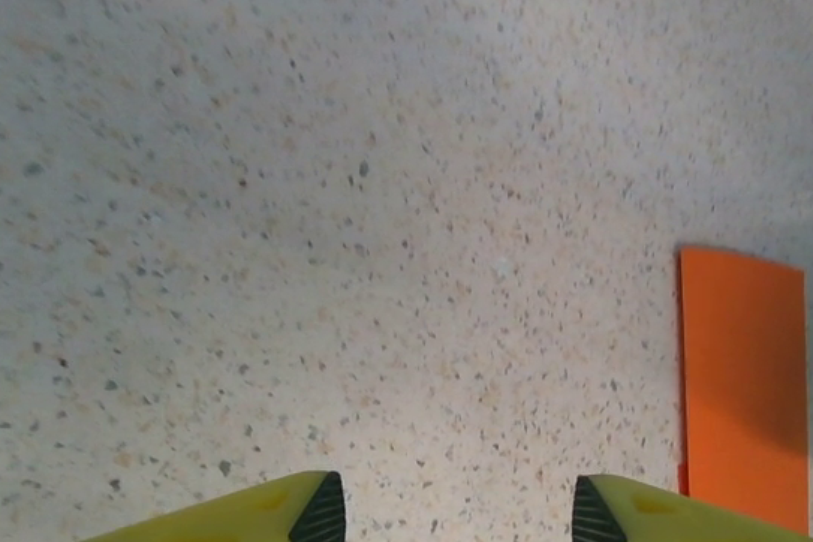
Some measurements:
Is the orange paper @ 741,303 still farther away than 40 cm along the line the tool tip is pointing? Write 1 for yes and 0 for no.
0
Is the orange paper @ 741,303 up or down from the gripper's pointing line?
down
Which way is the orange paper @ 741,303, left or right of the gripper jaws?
right
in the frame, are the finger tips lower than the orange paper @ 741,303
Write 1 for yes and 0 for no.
1
